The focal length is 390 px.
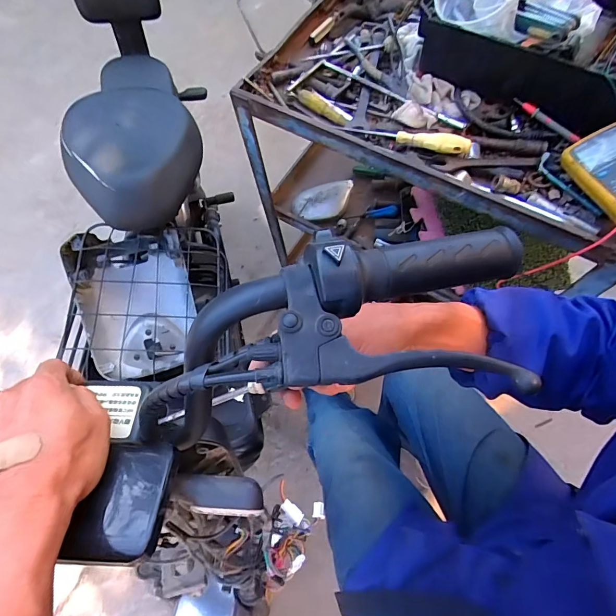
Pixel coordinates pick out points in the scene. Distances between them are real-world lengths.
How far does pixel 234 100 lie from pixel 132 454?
1.869 feet

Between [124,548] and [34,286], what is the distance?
1278mm

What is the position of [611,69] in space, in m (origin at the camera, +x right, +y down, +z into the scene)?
(0.457, -0.360, 0.591)

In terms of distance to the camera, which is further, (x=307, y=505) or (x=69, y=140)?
(x=307, y=505)

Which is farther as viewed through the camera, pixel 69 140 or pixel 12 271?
pixel 12 271

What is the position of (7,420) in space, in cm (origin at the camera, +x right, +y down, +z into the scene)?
(-20.7, 7.8, 27.0)

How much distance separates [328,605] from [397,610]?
0.60 m

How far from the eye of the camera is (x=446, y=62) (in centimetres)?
59.9

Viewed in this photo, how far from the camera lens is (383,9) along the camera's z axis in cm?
73.1

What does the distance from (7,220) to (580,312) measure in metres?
1.75

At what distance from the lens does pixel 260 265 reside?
4.448 feet

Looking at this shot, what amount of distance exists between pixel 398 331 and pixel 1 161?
6.008 feet

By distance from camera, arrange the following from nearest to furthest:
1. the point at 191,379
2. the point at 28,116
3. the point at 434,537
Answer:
the point at 191,379, the point at 434,537, the point at 28,116

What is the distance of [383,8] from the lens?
728 mm

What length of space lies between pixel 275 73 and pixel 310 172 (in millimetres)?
289

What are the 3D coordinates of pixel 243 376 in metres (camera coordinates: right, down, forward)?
(-0.037, 0.039, 0.226)

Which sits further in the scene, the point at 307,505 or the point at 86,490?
the point at 307,505

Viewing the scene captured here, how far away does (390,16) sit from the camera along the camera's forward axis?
2.376 ft

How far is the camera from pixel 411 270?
252 mm

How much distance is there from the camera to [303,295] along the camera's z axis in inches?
9.32

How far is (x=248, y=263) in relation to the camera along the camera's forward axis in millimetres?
1334

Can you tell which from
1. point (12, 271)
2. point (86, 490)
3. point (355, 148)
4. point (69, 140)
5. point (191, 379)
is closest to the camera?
point (191, 379)

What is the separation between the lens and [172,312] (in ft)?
2.61
